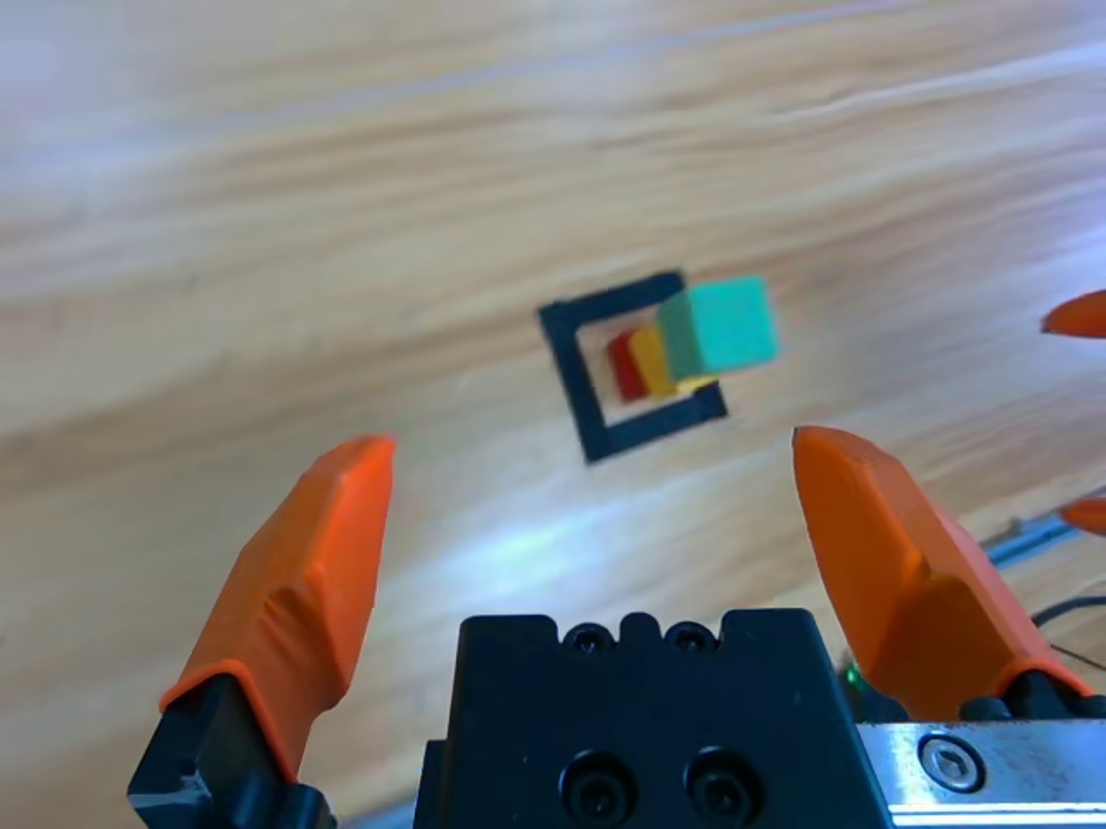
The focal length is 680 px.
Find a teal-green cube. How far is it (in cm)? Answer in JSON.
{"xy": [716, 323], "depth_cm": 34.2}
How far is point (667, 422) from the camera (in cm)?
42.7
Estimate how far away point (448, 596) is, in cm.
39.1
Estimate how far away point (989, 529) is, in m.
0.47
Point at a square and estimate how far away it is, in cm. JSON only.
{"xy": [562, 318], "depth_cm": 41.9}
